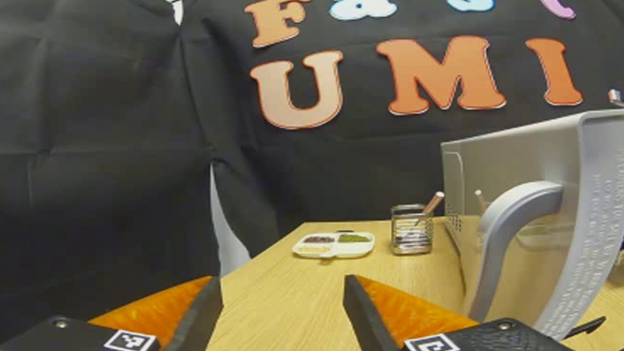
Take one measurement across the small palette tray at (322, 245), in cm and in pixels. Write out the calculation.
True size ≈ 17.3 cm
Edges: (293, 246), (374, 243)
Size in the image = √((374 − 293)² + (246 − 243)²) = 81 px
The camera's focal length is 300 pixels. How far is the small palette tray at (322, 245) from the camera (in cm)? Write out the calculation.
Distance from the camera = focal length × true size / size in the image = 300 × 17.3 / 81 = 64.1 cm
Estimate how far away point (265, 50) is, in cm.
109.3
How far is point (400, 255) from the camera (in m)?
0.523
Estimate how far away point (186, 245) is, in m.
0.993
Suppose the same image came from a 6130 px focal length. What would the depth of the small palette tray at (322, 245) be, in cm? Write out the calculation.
Distance from the camera = focal length × true size / size in the image = 6130 × 17.3 / 81 = 1309.2 cm
